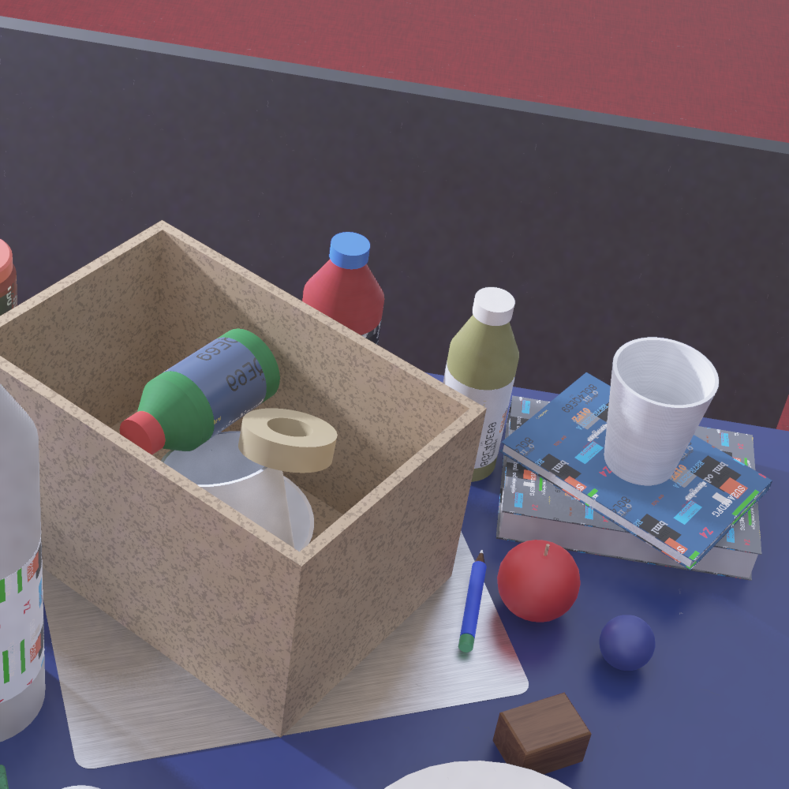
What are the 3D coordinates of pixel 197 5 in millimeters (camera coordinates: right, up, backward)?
(-368, 726, -3148)

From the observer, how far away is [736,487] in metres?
1.31

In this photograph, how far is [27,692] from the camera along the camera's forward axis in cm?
109.5

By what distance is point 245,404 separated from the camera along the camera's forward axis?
46.63 inches

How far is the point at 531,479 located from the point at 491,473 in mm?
52

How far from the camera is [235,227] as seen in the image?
169.0 cm

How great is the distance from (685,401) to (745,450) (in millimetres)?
92

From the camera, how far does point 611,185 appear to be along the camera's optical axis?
161.1cm

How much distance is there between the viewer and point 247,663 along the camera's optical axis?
1114 mm

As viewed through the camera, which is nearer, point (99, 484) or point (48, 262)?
point (99, 484)

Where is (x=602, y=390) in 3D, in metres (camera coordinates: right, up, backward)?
(0.171, 0.004, -1.384)

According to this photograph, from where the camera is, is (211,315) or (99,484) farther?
(211,315)

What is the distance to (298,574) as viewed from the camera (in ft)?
3.37

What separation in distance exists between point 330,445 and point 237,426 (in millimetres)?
197

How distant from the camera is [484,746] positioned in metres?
1.15

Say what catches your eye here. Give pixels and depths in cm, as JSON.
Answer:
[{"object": "bottle", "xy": [203, 394], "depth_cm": 115.3}, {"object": "pen", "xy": [473, 604], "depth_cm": 122.9}]

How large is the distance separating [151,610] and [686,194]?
28.32 inches

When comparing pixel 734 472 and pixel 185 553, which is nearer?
pixel 185 553
